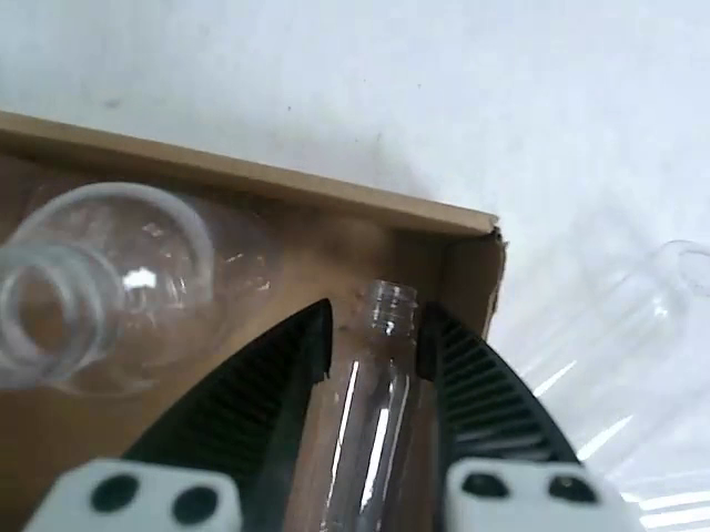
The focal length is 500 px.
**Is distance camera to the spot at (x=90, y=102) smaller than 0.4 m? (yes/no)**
Yes

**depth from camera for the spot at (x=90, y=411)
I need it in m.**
Estimated at 0.184 m.

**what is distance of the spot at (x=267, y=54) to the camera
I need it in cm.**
18.9 cm or so.

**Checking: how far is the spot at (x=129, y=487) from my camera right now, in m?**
I'd estimate 0.074 m.

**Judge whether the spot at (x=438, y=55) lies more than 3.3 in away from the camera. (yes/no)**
Yes

